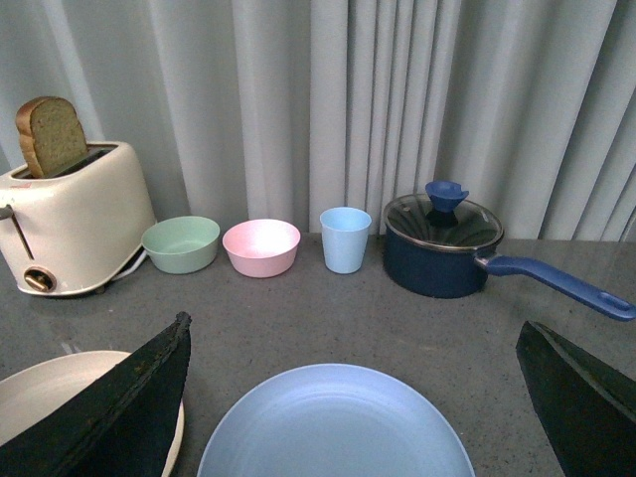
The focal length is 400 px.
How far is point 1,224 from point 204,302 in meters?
0.255

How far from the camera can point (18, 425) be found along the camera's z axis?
36.5 cm

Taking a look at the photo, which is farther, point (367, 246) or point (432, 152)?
point (367, 246)

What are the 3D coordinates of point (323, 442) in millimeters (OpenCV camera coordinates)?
(5, 183, 362)

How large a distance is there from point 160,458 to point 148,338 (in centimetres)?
43.5

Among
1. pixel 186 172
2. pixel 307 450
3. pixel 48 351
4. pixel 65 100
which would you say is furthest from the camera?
pixel 186 172

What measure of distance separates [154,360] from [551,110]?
677mm

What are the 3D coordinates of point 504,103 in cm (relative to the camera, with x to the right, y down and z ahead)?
(27.6, -20.7, 58.3)

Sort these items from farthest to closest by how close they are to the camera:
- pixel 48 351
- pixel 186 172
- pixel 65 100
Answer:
pixel 186 172 > pixel 65 100 > pixel 48 351

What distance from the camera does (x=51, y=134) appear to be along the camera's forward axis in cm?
52.1

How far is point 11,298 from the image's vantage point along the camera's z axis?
1.779 feet

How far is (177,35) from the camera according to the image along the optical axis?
545 mm

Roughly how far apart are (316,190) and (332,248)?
0.137 m

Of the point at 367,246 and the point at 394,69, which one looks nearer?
the point at 394,69

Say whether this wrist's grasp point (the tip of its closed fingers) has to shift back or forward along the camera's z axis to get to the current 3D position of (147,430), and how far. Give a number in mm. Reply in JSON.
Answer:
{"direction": "back", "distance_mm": 22}

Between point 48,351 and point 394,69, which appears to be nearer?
point 48,351

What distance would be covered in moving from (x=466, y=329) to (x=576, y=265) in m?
0.272

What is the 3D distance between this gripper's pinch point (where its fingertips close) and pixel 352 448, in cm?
30.5

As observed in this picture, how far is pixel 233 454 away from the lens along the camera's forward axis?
0.339m

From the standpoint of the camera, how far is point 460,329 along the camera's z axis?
497 millimetres

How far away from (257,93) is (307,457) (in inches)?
18.43

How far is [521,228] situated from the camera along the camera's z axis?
69.3cm

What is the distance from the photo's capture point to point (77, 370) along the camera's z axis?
0.410 meters

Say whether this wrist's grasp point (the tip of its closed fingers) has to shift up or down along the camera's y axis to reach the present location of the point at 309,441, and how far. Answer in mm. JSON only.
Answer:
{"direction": "down", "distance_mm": 160}

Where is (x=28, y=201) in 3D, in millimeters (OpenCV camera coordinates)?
(-337, -49, 455)

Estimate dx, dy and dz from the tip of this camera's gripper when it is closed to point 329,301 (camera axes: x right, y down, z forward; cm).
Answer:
(0.7, 5.7, 44.3)

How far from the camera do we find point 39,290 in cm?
50.8
